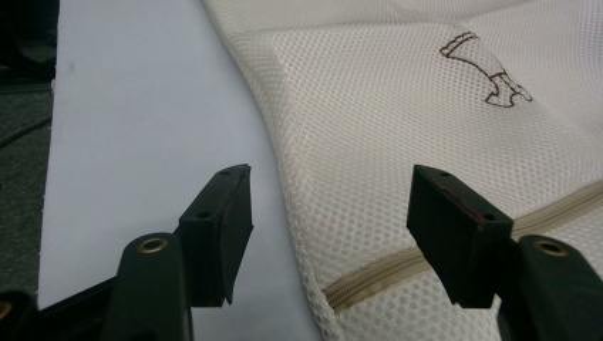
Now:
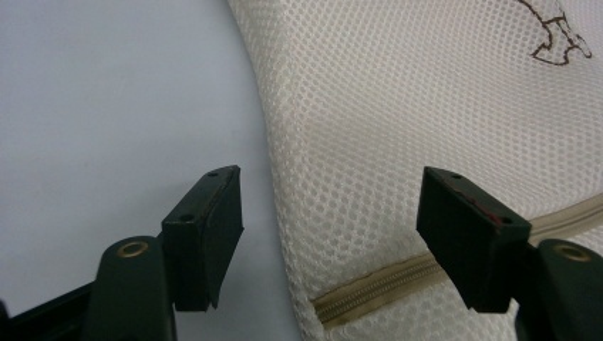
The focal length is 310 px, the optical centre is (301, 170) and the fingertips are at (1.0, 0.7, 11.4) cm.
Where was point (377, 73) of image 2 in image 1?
[362, 119]
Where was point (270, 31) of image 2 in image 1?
[277, 91]
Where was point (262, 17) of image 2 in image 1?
[270, 82]
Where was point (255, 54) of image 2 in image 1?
[265, 108]
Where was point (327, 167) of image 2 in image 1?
[328, 187]
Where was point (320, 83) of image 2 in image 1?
[318, 127]
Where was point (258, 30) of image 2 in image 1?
[267, 91]
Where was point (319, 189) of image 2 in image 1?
[323, 202]
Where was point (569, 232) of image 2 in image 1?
[537, 231]
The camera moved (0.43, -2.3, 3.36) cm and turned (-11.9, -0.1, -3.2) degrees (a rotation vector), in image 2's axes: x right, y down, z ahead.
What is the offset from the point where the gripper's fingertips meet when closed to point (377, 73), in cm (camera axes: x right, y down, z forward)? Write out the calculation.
Same point in image 1: (362, 119)
Lens distortion: small
Corrected for the turn = (362, 119) rotated by (11.9, 0.1, 3.2) degrees = (371, 53)
Shift in y = 53 − 73 = -20 px
Pixels from centre = 53 − 170 = -117 px
Depth = (focal length × move down − pixels from centre × move ahead) ÷ shift = (310 × (-2.3) − (-117) × 3.36) ÷ (-20) = (-713 − (-393.12)) ÷ (-20) = -319.88 ÷ (-20) = 16.0 cm
Right of the camera = (x − centre x) × depth ÷ focal length = (377 − 301) × 16.0 ÷ 310 = 3.9 cm
Down from the camera = (y − centre y) × depth ÷ focal length = (73 − 170) × 16.0 ÷ 310 = -5.0 cm
From the fingertips = (right, down, depth) − fingertips = (3.9, -5.0, 16.0) − (1.0, 0.7, 11.4) = (2.9, -5.7, 4.6) cm
Would closing now pinch that exact spot? no
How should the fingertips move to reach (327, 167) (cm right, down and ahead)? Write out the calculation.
Same point in image 1: (328, 187)
Lens distortion: small
Corrected for the turn = (328, 187) rotated by (11.9, 0.1, 3.2) degrees = (330, 124)
Shift in y = 124 − 167 = -43 px
Pixels from centre = 124 − 170 = -46 px
Depth = (focal length × move down − pixels from centre × move ahead) ÷ shift = (310 × (-2.3) − (-46) × 3.36) ÷ (-43) = (-713 − (-154.56)) ÷ (-43) = -558.44 ÷ (-43) = 13.0 cm
Right of the camera = (x − centre x) × depth ÷ focal length = (327 − 301) × 13.0 ÷ 310 = 1.1 cm
Down from the camera = (y − centre y) × depth ÷ focal length = (167 − 170) × 13.0 ÷ 310 = -0.1 cm
From the fingertips = (right, down, depth) − fingertips = (1.1, -0.1, 13.0) − (1.0, 0.7, 11.4) = (0.1, -0.8, 1.6) cm
Would closing now pinch that exact spot? no
